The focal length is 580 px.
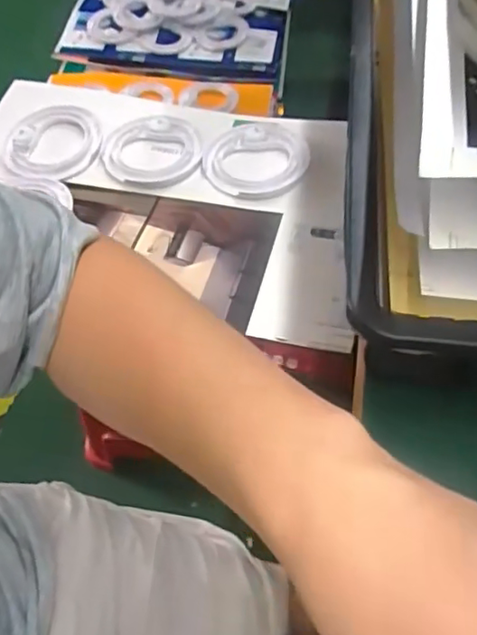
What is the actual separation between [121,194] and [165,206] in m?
0.070

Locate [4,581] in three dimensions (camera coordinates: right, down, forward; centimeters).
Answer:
(-16.8, 18.9, 42.1)

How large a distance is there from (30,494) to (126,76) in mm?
1129

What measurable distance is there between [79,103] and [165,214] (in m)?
0.256

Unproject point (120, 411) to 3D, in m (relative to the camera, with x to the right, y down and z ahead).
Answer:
(-0.062, 0.049, 0.307)

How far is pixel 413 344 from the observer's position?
30.9 centimetres

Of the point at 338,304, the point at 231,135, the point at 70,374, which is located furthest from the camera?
the point at 231,135

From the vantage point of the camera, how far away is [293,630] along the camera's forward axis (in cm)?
46.4

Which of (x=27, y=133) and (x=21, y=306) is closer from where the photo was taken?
(x=21, y=306)

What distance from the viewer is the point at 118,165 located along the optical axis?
29.09 inches

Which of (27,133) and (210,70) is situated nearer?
(27,133)

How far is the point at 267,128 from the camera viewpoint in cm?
77.8

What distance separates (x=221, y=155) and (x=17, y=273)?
1.681 feet

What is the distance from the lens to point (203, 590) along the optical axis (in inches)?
17.86

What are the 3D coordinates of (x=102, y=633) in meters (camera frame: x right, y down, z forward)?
(-0.098, 0.227, 0.425)

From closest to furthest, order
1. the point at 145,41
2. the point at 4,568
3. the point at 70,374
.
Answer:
the point at 70,374 < the point at 4,568 < the point at 145,41

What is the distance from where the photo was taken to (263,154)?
2.456 feet

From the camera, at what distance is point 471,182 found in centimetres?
23.9

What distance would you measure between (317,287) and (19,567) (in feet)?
1.262

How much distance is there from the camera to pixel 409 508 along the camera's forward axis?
0.632 ft

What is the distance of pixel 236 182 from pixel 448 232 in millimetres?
486

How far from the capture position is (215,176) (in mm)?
731

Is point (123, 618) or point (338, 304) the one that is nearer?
point (123, 618)
